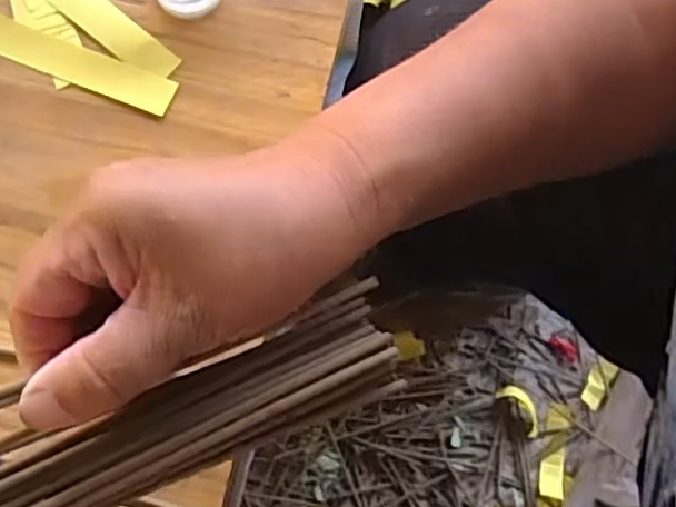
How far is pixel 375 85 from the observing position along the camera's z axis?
0.26m

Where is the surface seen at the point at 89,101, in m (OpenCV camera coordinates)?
(-0.126, -0.077, 0.353)

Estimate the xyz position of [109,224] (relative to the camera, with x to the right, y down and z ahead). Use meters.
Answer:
(-0.064, -0.009, 0.197)

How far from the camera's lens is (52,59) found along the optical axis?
35.6 centimetres

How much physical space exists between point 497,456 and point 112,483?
57.8 centimetres

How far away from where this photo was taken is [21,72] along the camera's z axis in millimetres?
355

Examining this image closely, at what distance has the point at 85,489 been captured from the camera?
8.54 inches

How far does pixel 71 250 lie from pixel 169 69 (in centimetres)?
18.5

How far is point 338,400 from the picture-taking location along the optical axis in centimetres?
24.0

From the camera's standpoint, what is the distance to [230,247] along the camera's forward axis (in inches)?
7.99

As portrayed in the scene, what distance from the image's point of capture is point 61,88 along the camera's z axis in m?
0.35

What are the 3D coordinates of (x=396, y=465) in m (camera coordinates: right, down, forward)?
(0.051, 0.198, 0.730)

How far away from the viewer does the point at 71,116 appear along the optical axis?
1.153 feet

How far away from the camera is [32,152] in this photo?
1.132ft
